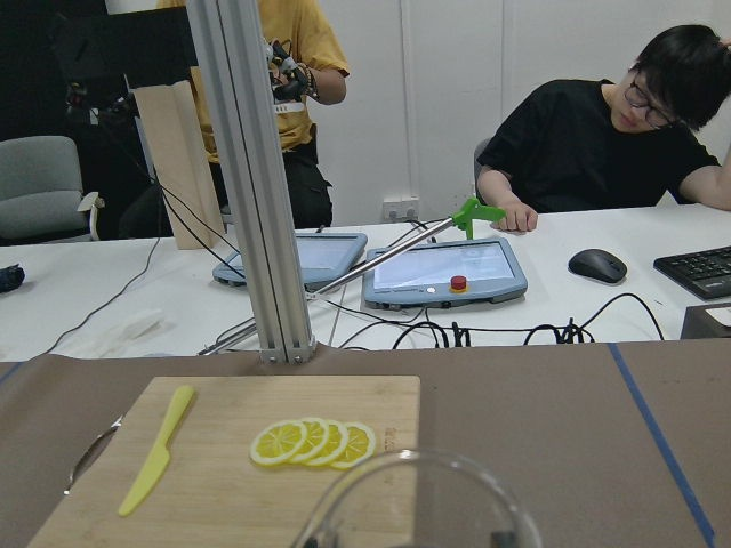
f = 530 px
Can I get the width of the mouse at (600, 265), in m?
Looks like 0.059 m.
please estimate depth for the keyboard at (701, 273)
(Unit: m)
About 0.934 m from the camera.
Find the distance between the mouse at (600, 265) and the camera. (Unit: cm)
It's roughly 98.0 cm from the lens.
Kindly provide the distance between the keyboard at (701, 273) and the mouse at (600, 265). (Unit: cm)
Close to 16.8 cm.
